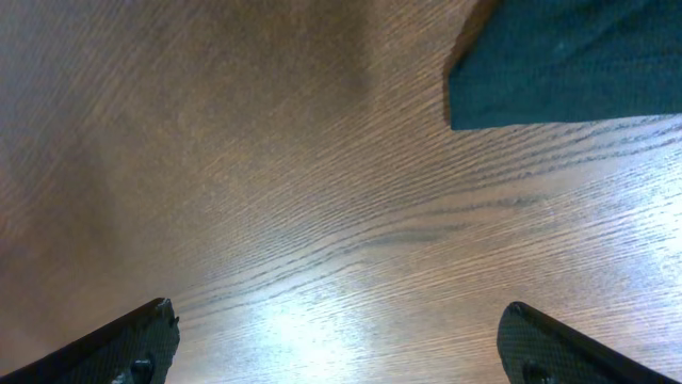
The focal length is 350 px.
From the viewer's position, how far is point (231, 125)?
0.21 metres

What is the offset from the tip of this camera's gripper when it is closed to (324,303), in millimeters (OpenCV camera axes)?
(-9, 45, 151)

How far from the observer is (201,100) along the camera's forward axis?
0.21 metres

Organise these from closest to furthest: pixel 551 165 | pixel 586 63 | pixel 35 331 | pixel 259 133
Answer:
pixel 586 63
pixel 551 165
pixel 259 133
pixel 35 331

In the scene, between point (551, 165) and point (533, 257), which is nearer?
point (551, 165)

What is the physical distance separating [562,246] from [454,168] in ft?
0.22

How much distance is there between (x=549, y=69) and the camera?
13.8cm

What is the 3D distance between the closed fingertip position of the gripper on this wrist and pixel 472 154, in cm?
11.0

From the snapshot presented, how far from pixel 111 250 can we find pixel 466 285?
302 millimetres

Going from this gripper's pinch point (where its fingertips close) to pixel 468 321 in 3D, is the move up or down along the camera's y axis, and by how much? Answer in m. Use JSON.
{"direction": "down", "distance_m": 0.045}

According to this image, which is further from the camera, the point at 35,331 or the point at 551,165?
the point at 35,331

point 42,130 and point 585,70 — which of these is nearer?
point 585,70

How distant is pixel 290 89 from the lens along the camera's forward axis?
18.4 centimetres

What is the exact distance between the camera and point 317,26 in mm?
165

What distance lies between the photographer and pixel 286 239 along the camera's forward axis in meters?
0.23

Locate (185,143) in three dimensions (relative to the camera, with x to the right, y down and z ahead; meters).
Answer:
(-0.099, -0.031, 0.225)

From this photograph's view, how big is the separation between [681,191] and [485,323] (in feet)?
0.38

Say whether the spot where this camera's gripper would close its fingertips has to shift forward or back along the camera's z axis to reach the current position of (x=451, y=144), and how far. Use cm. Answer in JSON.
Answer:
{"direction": "forward", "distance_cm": 7.3}

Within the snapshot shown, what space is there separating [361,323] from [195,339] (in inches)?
7.19

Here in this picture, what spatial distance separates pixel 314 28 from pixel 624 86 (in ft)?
0.43

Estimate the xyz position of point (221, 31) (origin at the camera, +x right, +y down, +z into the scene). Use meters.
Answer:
(-0.062, -0.085, 0.183)

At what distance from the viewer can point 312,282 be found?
9.45 inches

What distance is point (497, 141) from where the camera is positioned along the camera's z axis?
16.0 cm

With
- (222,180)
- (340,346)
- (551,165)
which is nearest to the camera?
(551,165)

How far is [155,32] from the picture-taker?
198 millimetres

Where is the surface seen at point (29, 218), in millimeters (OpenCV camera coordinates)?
(-306, 27, 339)

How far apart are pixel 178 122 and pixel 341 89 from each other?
113mm
